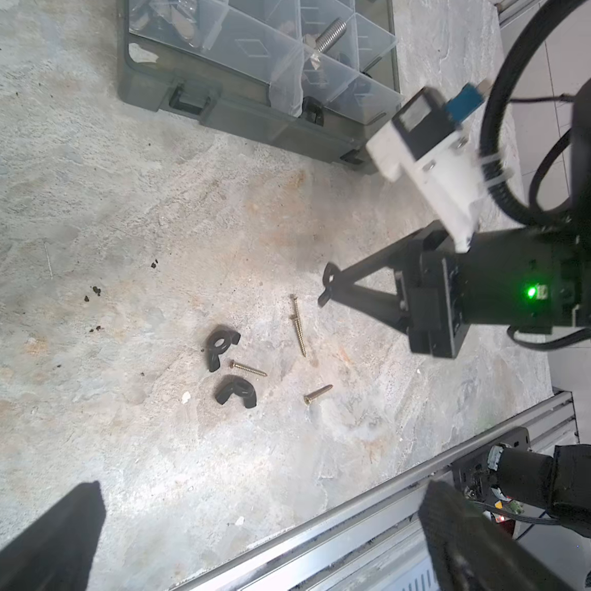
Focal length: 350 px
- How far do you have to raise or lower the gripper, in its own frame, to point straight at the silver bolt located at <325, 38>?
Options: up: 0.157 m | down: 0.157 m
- up: 0.157 m
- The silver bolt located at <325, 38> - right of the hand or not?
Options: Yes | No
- Yes
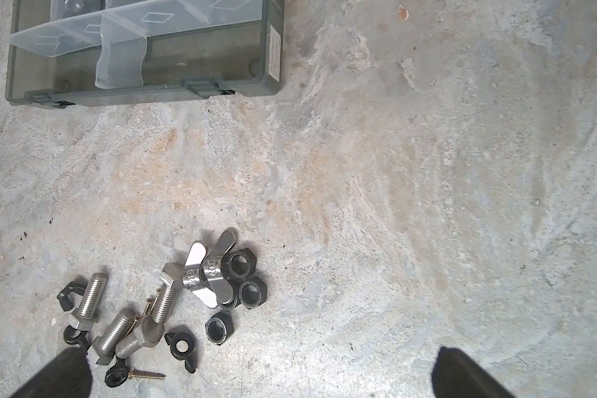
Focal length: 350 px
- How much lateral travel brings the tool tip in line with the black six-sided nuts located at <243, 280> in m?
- left: 0.011 m
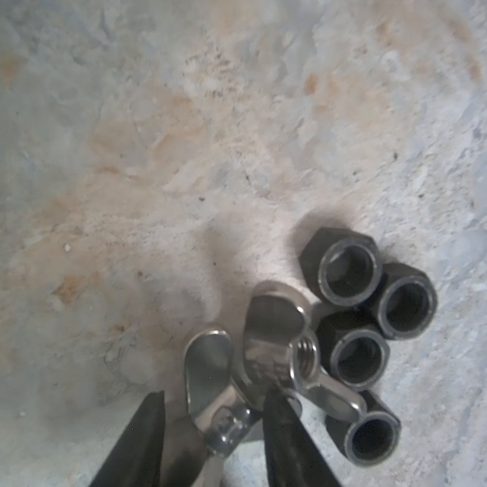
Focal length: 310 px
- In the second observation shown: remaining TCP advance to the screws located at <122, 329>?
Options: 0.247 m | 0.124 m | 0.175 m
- 0.175 m
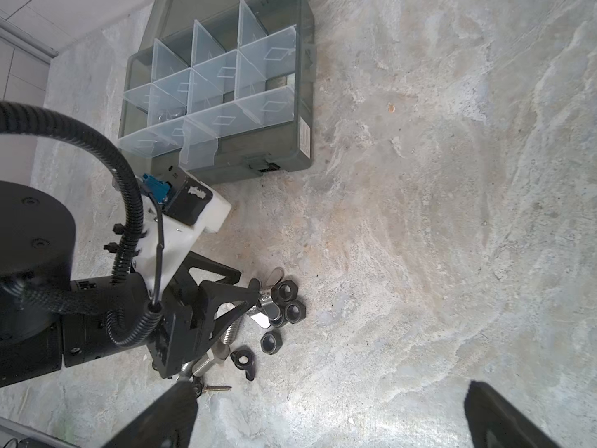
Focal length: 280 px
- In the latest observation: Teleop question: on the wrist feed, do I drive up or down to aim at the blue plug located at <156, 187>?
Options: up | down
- up
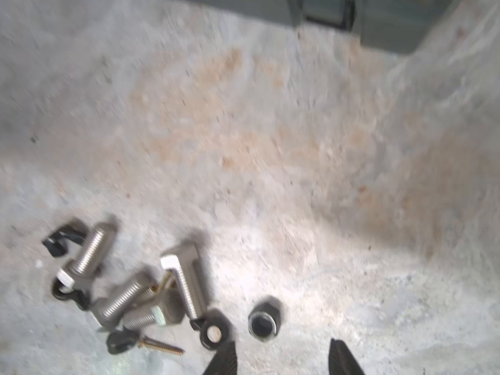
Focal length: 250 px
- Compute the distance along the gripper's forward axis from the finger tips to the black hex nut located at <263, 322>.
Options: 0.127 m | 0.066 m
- 0.066 m
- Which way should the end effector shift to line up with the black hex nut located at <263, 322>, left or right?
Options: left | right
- left
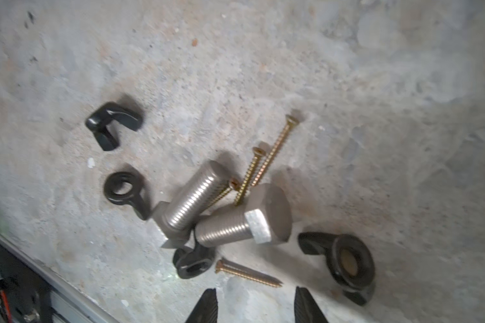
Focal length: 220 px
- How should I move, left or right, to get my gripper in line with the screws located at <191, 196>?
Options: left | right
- left
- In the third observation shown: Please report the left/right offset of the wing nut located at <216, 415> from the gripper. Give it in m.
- right: 0.002 m
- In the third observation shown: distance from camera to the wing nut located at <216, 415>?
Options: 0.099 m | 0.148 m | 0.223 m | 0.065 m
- 0.099 m
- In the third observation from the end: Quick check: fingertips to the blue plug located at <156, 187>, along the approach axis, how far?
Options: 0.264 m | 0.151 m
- 0.151 m
